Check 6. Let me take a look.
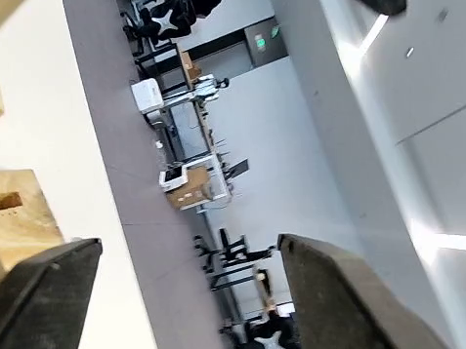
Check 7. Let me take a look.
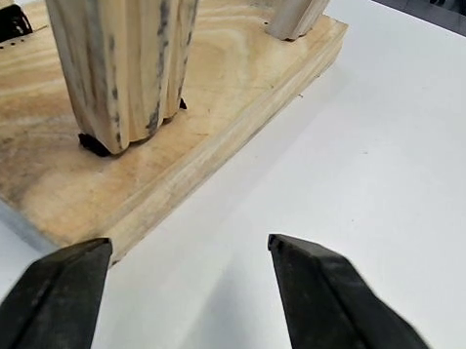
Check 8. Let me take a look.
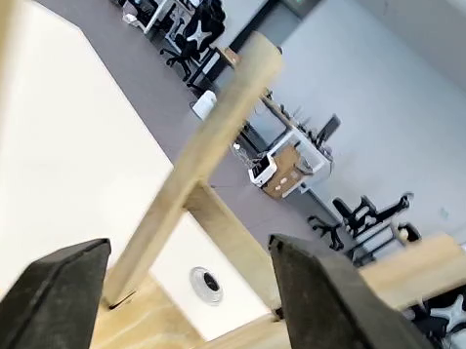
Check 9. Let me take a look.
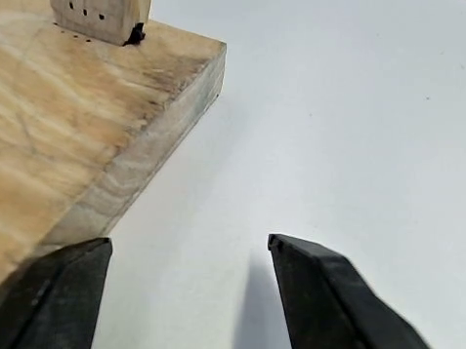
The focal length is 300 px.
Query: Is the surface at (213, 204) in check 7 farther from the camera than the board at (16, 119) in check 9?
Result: Yes.
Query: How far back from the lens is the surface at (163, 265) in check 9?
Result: Roughly 10.3 cm.
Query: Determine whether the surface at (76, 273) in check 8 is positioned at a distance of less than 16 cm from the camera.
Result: Yes.
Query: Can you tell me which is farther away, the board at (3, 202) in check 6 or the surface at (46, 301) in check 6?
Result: The board at (3, 202) in check 6.
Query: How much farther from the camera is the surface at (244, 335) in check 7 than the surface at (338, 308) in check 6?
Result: 4.1 cm.
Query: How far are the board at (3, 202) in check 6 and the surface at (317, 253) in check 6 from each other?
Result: Roughly 24.2 cm.
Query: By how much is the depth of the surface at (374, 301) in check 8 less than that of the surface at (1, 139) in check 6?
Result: 18.9 cm.
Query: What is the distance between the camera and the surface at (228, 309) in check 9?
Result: Roughly 9.5 cm.
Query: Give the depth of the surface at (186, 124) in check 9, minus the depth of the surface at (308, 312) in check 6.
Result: 6.8 cm.
